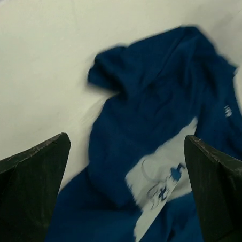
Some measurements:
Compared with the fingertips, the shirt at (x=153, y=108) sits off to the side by four centimetres to the right.
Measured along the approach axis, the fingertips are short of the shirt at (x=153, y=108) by sixteen centimetres.
